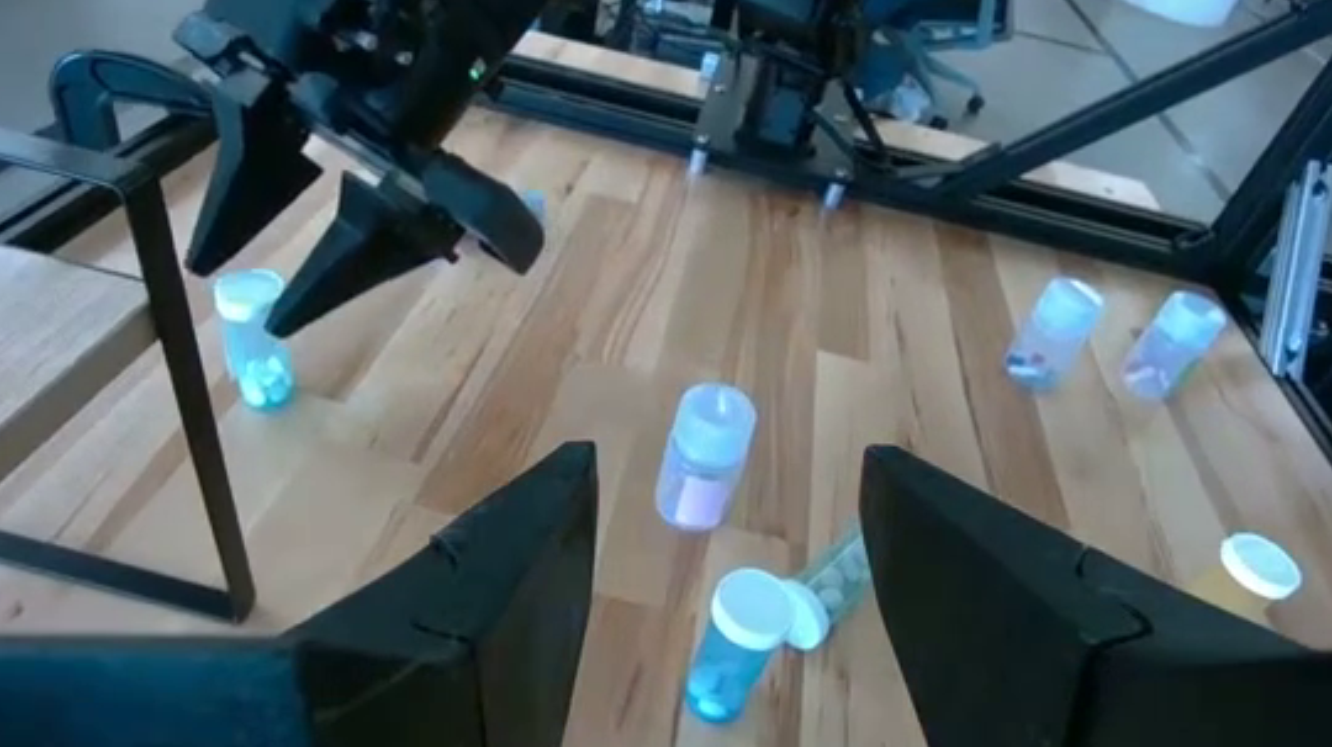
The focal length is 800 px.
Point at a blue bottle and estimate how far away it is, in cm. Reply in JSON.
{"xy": [751, 605], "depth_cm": 25.7}
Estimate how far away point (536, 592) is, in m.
0.072
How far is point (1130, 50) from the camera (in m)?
3.586
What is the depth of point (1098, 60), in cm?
345.7
